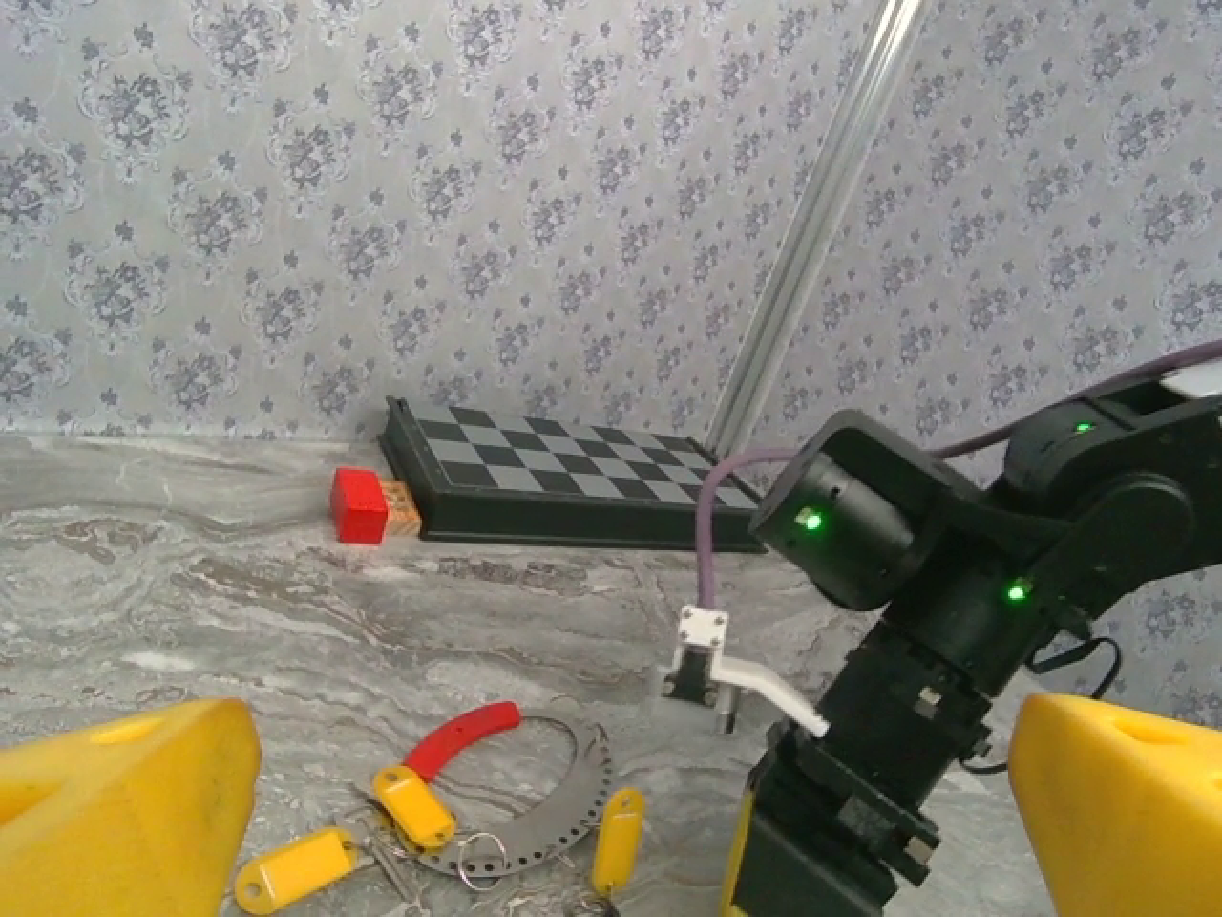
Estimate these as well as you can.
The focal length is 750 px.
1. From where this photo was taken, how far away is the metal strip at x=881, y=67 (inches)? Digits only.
34.5
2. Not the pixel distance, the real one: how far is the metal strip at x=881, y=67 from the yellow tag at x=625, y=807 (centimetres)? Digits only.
87.4
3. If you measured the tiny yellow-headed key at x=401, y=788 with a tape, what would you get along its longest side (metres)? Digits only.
0.045
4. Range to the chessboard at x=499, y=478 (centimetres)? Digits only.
61.1
